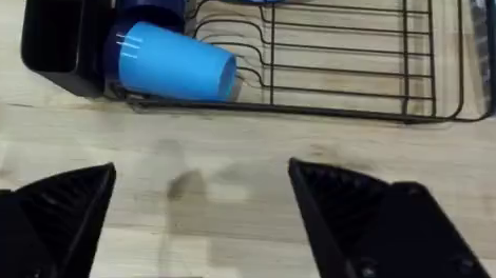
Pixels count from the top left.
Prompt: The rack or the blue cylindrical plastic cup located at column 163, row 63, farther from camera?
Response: The rack.

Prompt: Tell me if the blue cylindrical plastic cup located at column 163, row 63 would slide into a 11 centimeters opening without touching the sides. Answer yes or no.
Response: Yes.

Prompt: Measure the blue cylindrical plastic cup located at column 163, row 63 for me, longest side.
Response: 13.1 centimeters.

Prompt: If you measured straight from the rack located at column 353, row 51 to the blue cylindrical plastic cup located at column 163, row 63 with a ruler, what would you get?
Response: 24.9 centimeters.

